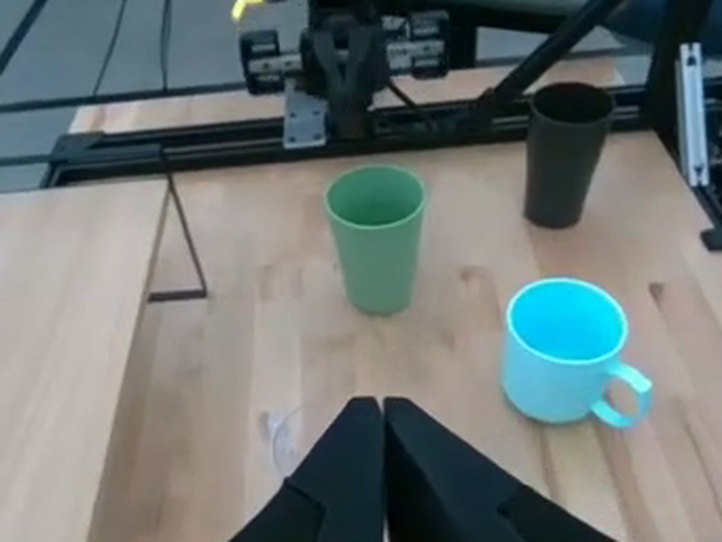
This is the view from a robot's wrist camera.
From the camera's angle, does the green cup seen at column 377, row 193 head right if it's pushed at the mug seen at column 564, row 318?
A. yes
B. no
A.
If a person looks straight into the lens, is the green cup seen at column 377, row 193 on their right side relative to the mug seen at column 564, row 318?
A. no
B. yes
B.
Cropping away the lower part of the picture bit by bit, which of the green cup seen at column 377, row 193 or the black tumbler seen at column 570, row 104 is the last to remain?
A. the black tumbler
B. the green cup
A.
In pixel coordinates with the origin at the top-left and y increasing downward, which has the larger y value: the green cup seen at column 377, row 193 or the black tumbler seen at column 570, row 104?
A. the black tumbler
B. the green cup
B.
